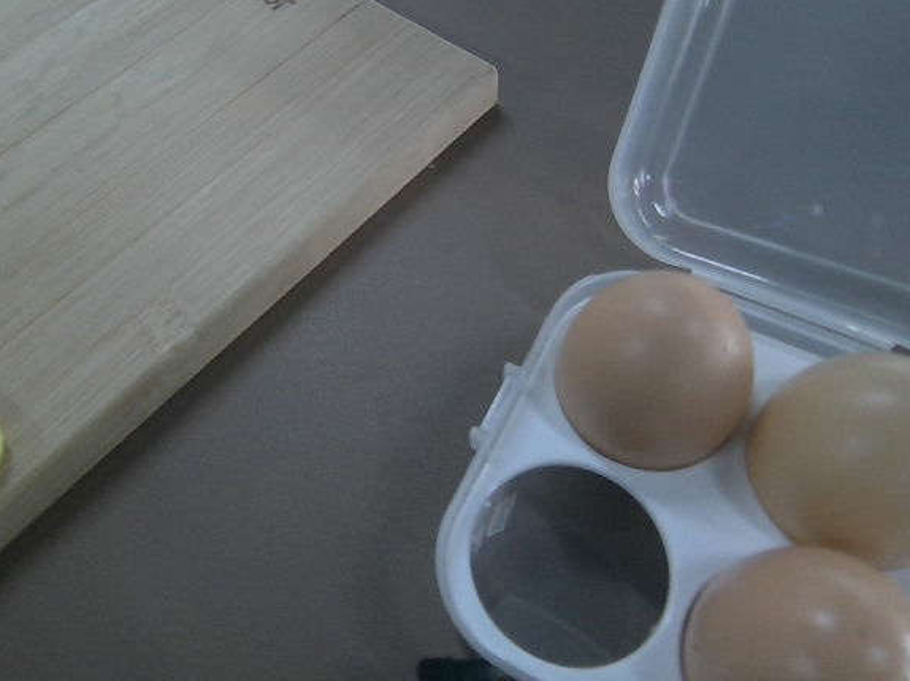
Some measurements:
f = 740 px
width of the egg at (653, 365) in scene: 42 millimeters
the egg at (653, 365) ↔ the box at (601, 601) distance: 65 millimeters
